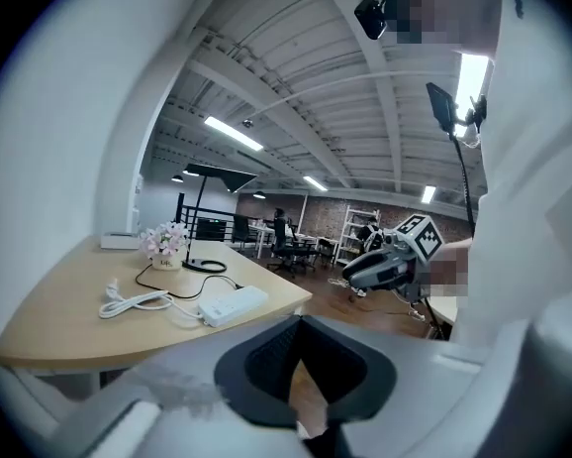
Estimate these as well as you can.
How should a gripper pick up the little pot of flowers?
Grip it gently by the pot and keep it upright, so the blossoms aren't crushed.

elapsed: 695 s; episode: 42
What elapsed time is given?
The elapsed time given is 695 s.

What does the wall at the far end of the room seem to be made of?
It seems to be made of reddish-brown brick.

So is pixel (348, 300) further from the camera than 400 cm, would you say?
nope

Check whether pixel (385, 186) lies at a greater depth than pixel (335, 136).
yep

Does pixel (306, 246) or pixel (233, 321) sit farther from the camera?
Pixel (306, 246), by depth.

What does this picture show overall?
It is a wide-angle view from a gripper in an open office-like room, with a wooden-topped table holding a lamp, a small pot of flowers and a white power strip, and another gripper device off to the right.

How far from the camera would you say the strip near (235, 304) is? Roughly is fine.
The depth is 39 cm.

